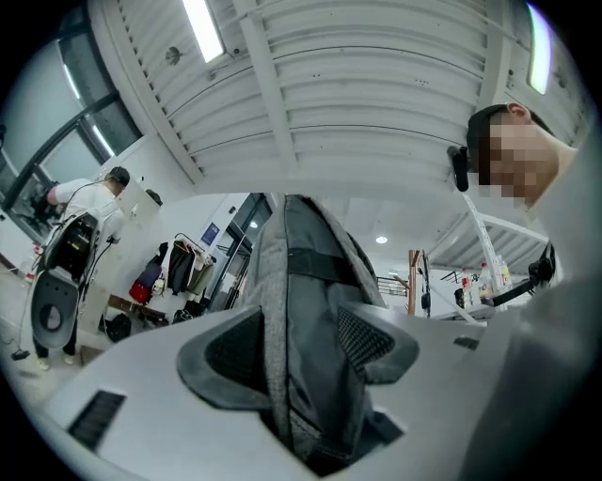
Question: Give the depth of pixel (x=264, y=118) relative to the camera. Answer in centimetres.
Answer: Pixel (x=264, y=118) appears at a camera distance of 125.6 centimetres.

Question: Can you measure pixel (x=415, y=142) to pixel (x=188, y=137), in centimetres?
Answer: Between pixel (x=415, y=142) and pixel (x=188, y=137), the distance is 293.9 centimetres.

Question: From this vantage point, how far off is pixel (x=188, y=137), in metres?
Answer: Pixel (x=188, y=137) is at a depth of 1.523 metres.

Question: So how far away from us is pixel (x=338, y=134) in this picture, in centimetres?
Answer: Measured from the camera, pixel (x=338, y=134) is 126.6 centimetres away.

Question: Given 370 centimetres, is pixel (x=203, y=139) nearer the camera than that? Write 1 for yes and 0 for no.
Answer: 1

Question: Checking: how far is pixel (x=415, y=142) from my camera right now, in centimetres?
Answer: Along the camera's viewing axis, pixel (x=415, y=142) is 105.4 centimetres out.

